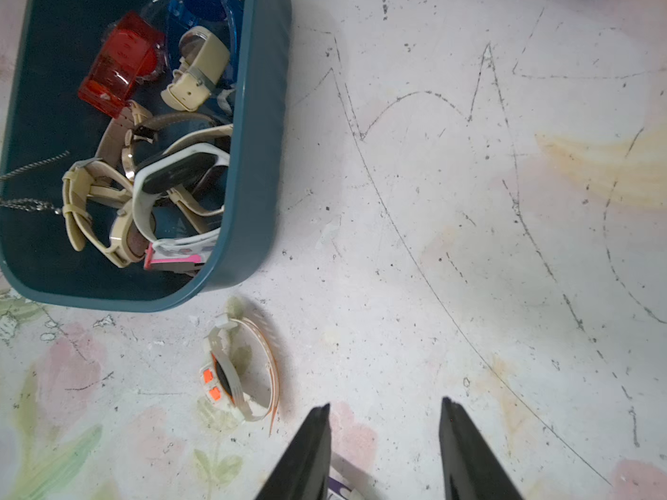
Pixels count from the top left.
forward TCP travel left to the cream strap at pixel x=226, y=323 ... 10.0 cm
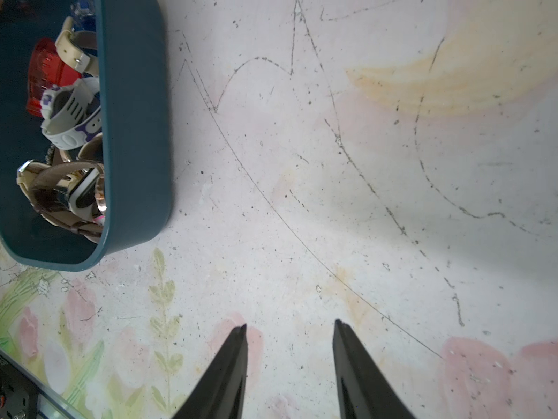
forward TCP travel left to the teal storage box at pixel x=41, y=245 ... 11.8 cm
